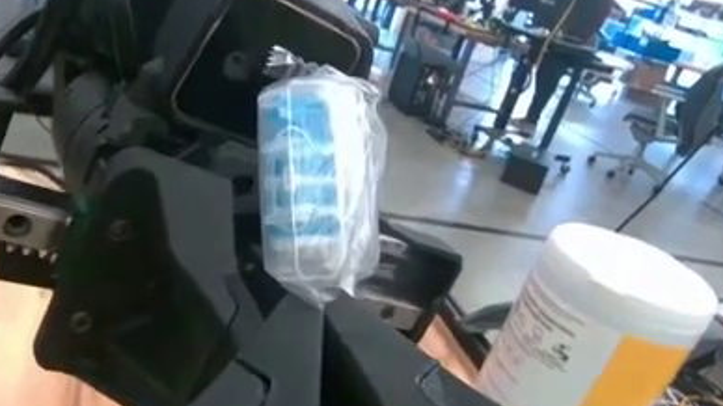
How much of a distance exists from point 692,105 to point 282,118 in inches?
216.16

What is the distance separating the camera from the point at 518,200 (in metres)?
4.072

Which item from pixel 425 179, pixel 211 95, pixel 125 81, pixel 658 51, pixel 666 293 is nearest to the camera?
pixel 211 95

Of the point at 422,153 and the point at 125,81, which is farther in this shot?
the point at 422,153

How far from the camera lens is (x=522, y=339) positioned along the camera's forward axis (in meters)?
0.429

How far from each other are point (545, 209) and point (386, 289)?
397.6 centimetres

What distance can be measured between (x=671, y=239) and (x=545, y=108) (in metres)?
1.357

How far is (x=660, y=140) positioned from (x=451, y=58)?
176.4 cm

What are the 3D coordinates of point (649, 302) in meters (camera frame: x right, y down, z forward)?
(0.168, 0.059, 0.385)

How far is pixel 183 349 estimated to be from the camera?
0.126 m

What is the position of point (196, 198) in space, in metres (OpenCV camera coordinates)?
(-0.038, -0.001, 0.136)

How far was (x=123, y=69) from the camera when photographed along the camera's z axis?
19.4cm

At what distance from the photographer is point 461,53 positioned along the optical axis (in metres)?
5.027

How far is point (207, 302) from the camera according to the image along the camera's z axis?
0.119m

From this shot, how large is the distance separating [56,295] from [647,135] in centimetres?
560.4

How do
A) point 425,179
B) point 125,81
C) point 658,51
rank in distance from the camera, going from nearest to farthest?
point 125,81
point 425,179
point 658,51

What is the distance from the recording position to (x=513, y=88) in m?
4.667

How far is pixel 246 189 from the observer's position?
0.181 metres

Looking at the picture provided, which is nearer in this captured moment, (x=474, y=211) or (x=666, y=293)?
(x=666, y=293)

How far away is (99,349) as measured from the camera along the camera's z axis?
5.46 inches

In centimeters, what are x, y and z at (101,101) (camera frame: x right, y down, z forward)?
(-8.3, -3.2, 18.2)

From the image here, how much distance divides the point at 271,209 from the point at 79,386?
40.2cm

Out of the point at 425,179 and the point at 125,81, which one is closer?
the point at 125,81
